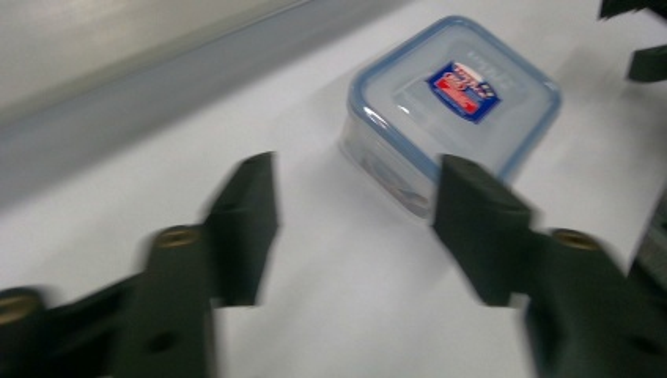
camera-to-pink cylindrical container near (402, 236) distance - not in frame
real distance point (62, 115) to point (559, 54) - 40.3 centimetres
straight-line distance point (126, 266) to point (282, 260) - 7.2 centimetres
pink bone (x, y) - no pink bone in view
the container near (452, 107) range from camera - 18.0 centimetres
